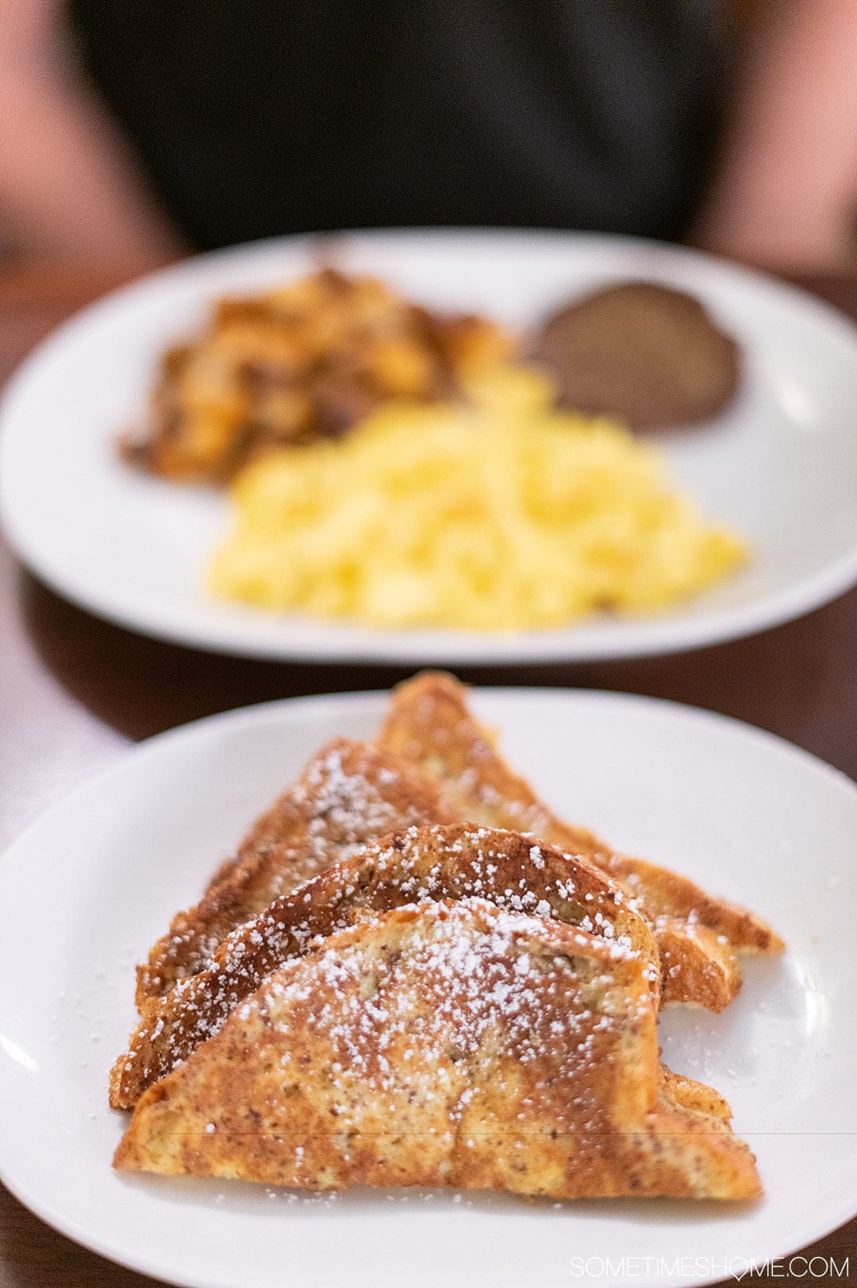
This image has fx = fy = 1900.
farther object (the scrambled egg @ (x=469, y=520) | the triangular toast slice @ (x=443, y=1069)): The scrambled egg.
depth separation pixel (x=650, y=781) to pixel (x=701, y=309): 325 millimeters.
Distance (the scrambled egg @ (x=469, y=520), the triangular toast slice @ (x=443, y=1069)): 285 millimeters.
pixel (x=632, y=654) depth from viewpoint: 594 millimeters.
